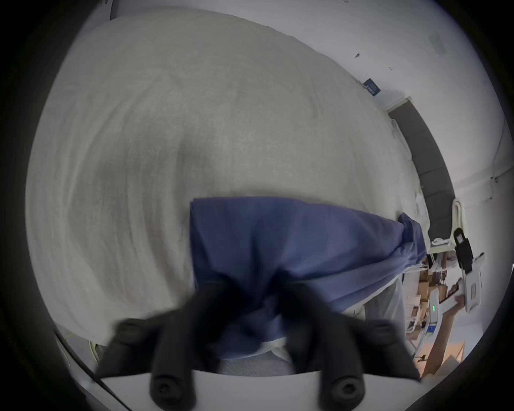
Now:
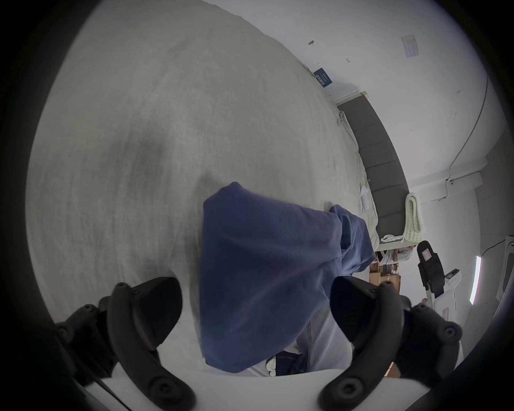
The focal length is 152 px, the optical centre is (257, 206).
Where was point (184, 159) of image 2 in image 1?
[354, 195]
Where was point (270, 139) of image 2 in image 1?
[372, 174]
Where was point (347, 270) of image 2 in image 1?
[408, 260]
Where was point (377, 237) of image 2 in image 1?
[429, 240]
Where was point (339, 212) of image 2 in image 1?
[405, 219]
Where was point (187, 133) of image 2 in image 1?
[351, 179]
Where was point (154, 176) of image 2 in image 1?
[349, 204]
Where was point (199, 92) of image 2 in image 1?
[345, 149]
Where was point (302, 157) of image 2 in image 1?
[384, 181]
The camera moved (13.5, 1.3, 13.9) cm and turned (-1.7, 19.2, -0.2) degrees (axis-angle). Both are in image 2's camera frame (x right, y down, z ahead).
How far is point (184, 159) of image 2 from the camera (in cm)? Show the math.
Match in image 1: (354, 195)
Lens distortion: too large to triangulate
Depth ≈ 10.7 cm
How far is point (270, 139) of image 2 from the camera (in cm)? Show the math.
Match in image 1: (372, 174)
Lens distortion: too large to triangulate
Depth ≈ 19.3 cm
